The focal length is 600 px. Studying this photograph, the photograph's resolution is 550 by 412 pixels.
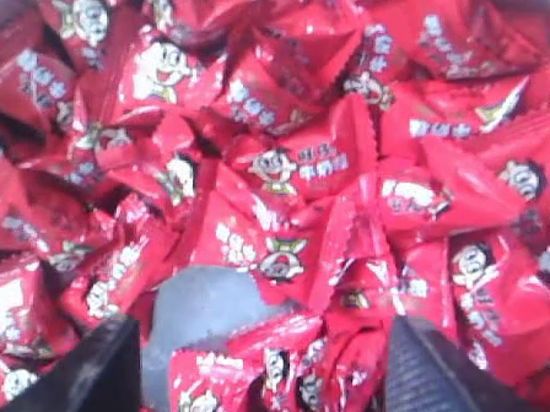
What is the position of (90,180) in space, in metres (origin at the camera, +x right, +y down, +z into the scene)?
(-0.049, -0.007, 0.161)

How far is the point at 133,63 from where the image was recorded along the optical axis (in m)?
0.153

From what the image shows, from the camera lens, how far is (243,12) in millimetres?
140

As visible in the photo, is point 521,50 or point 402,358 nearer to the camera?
point 402,358

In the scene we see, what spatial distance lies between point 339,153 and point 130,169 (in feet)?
0.176

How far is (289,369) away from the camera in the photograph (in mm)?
164

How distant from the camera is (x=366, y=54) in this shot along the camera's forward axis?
0.148 m

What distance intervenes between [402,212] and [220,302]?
0.064m

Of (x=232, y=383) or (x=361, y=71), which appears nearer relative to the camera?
(x=361, y=71)

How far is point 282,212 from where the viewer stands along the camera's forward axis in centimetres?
15.2

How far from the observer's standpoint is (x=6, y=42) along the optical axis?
6.02 inches

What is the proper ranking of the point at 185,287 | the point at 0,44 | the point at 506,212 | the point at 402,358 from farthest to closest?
the point at 185,287
the point at 0,44
the point at 506,212
the point at 402,358

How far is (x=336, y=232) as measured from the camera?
152mm

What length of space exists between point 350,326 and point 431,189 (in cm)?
4.4

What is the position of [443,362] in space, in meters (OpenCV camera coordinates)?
(0.026, 0.025, 0.096)

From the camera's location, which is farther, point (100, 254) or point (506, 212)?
point (100, 254)

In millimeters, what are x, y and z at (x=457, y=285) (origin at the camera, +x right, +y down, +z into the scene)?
(45, 20, 151)

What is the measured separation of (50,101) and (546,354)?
5.32 inches

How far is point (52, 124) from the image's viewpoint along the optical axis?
159mm

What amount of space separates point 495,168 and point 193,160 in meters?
0.075

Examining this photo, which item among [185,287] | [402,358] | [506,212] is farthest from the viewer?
[185,287]

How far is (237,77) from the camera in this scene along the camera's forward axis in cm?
13.8
